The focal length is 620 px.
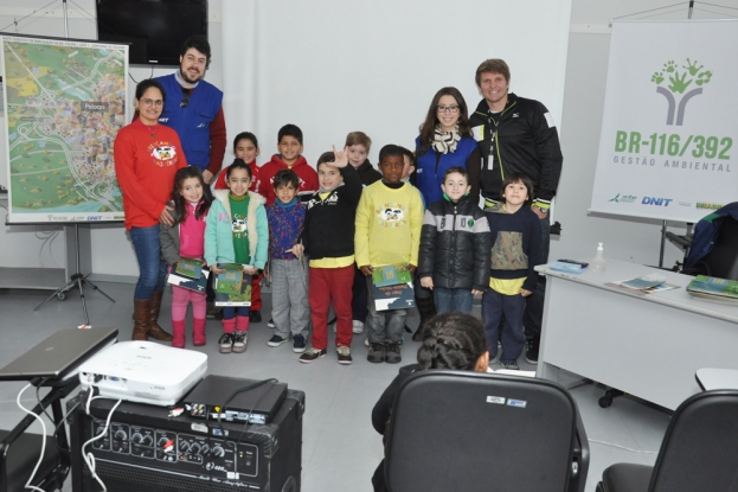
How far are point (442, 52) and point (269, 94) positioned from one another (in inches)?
52.7

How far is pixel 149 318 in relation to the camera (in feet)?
13.0

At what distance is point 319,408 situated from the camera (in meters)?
3.09

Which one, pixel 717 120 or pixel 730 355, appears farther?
pixel 717 120

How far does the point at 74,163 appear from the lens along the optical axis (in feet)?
14.5

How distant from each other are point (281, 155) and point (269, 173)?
0.47 feet

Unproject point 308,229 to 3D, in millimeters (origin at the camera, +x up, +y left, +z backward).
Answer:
(99, 361, -3721)

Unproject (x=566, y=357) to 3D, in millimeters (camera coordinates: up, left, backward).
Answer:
(-573, -1019, -3205)

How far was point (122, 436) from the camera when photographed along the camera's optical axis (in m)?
1.71

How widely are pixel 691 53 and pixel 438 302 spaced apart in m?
2.35

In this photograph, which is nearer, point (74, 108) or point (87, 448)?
point (87, 448)

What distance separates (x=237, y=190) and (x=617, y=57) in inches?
107

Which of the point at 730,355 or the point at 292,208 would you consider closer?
the point at 730,355

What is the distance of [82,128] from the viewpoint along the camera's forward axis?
14.5ft

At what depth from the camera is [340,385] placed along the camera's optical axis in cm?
337

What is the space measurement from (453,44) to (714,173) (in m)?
1.96

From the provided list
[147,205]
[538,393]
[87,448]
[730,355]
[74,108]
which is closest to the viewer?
[538,393]

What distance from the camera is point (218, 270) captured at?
147 inches

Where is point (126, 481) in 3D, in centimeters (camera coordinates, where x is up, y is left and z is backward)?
(-65, 67, -172)

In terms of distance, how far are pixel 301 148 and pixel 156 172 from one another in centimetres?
95

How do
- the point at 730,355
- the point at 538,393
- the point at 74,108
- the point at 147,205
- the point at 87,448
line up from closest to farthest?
the point at 538,393
the point at 87,448
the point at 730,355
the point at 147,205
the point at 74,108

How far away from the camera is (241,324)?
12.7ft

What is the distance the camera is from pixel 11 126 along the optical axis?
421cm
